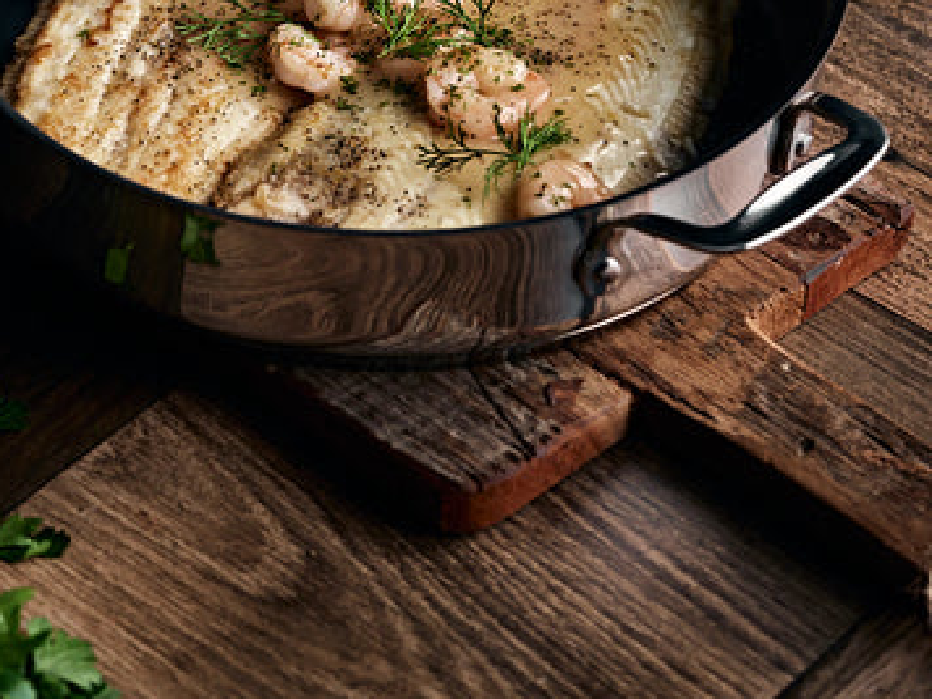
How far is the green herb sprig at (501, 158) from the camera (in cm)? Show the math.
Opposite edges: (420, 164), (572, 135)
Physical span: about 5.4 cm
Span in pixels = sqrt((572 - 420)^2 + (164 - 135)^2) = 155 px
Focal length: about 2850 px
Depth = focal length * physical span / span in pixels = 2850 * 5.4 / 155 = 99.3 cm
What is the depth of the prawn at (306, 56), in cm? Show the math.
Opposite edges: (268, 39), (352, 79)
Physical span: about 3.3 cm
Span in pixels = sqrt((352 - 268)^2 + (79 - 39)^2) = 93 px
Depth = focal length * physical span / span in pixels = 2850 * 3.3 / 93 = 101.1 cm
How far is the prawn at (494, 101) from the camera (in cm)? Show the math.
Opposite edges: (423, 94), (550, 94)
Physical span: about 4.4 cm
Span in pixels = 550 - 423 = 127 px
Depth = focal length * physical span / span in pixels = 2850 * 4.4 / 127 = 98.7 cm
